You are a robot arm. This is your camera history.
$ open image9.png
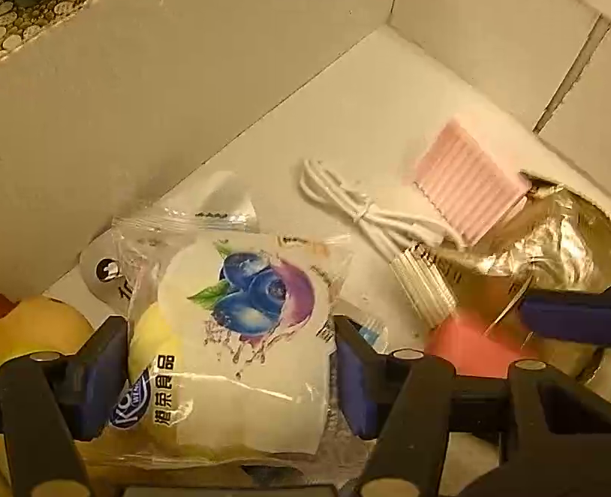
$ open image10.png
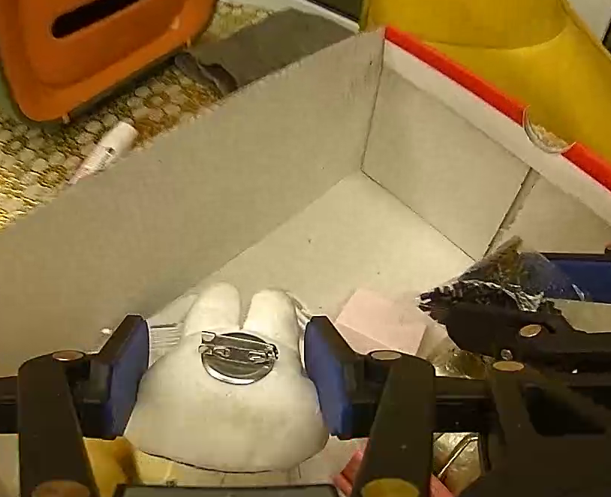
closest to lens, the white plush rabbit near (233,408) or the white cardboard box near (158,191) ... white plush rabbit
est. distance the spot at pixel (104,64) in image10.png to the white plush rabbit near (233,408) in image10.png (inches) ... 11.5
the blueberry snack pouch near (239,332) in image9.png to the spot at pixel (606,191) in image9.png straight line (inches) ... 8.3
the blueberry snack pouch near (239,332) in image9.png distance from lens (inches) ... 5.0
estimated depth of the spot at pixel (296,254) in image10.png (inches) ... 12.1
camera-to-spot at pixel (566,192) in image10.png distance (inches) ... 9.6
